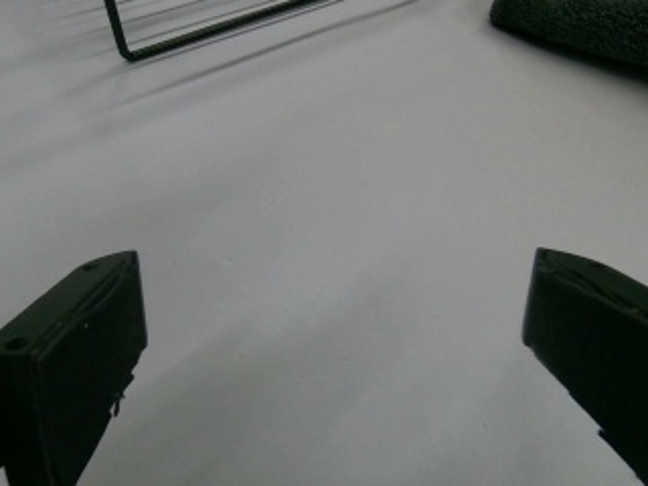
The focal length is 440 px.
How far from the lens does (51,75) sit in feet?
0.62

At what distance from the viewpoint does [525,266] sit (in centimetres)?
16.5

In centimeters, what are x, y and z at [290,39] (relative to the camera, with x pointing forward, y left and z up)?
(22.8, 1.8, 10.6)

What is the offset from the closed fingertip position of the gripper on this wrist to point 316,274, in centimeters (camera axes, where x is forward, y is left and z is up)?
(3.6, 0.3, -0.3)

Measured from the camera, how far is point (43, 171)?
15.8 cm

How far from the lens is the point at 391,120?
201 millimetres

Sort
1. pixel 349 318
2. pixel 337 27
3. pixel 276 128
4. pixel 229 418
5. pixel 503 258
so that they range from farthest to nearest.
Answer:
pixel 337 27, pixel 276 128, pixel 503 258, pixel 349 318, pixel 229 418

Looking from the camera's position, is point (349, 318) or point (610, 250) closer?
point (349, 318)

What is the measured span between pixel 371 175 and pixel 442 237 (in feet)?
0.12

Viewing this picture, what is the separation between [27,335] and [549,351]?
0.299 feet

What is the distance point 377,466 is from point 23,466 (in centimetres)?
8.8

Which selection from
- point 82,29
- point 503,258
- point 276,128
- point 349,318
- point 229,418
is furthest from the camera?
point 82,29

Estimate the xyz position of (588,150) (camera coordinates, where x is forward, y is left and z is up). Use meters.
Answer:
(0.208, -0.119, 0.042)

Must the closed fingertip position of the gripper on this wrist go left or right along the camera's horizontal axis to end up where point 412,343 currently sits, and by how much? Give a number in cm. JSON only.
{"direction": "right", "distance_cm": 2.7}

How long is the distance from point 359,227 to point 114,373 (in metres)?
0.11

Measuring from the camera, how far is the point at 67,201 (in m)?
0.15

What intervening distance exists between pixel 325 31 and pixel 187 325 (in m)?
0.18

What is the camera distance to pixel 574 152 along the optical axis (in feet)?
0.68

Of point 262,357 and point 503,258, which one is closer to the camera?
point 262,357

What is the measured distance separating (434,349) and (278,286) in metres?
0.05

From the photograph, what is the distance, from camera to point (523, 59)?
24.6cm

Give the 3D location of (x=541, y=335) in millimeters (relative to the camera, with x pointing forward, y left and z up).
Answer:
(90, -43, -18)

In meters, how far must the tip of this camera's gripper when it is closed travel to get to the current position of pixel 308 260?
0.04

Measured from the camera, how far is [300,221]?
0.16 m

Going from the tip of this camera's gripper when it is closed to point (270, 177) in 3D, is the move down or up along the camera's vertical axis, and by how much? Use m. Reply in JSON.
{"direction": "up", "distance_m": 0.033}

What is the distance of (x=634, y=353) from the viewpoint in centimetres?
7.1

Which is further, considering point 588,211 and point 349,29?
point 349,29
